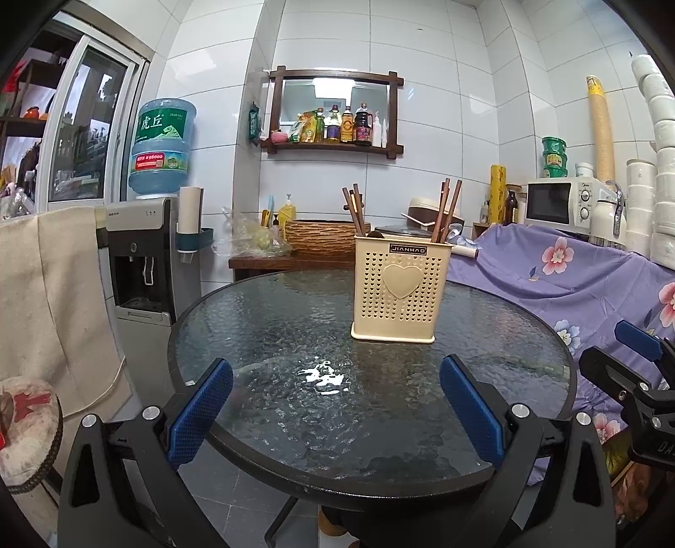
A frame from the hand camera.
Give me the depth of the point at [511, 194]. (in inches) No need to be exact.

43 in

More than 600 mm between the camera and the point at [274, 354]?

no

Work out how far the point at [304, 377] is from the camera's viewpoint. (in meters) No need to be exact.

0.29 m

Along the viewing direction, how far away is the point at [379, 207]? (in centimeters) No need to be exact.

139 cm

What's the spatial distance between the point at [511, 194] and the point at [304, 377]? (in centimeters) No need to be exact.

138 cm

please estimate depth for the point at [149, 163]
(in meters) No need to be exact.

0.68 m

